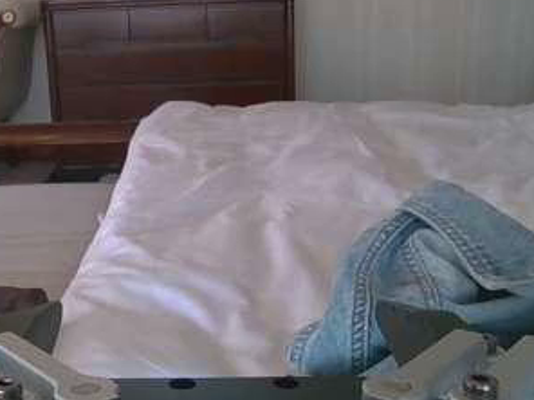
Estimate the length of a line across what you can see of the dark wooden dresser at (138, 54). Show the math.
Actual span ≈ 115.8 cm
Edges: (48, 59), (293, 46)
Apparent span = √((293 − 48)² + (59 − 46)²) = 245 px
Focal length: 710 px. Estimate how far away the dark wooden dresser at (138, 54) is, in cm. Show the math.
Depth = focal length × actual span ÷ apparent span = 710 × 115.8 ÷ 245 = 335.6 cm
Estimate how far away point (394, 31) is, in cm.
383.6
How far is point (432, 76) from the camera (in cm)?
389.1
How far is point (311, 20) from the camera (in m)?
3.830
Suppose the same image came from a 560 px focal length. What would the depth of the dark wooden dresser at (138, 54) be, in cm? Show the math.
Depth = focal length × actual span ÷ apparent span = 560 × 115.8 ÷ 245 = 264.7 cm
